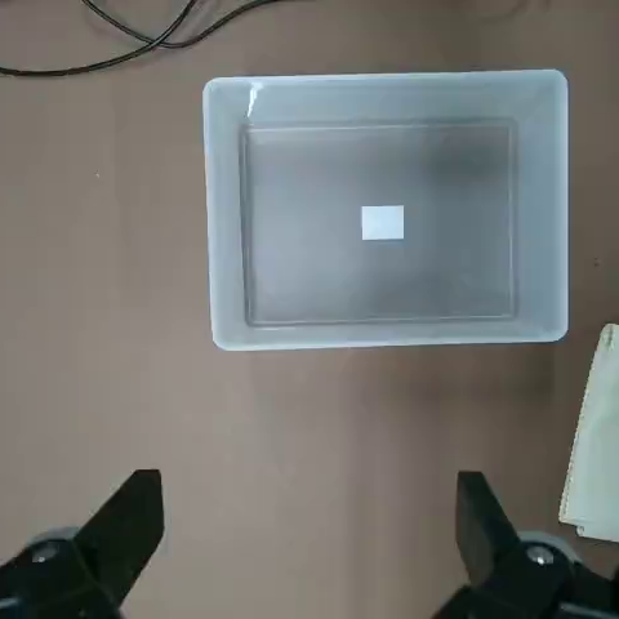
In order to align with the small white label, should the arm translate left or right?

right

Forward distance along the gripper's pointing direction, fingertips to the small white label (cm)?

roughly 40.9 centimeters

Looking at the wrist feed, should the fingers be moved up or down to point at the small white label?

up

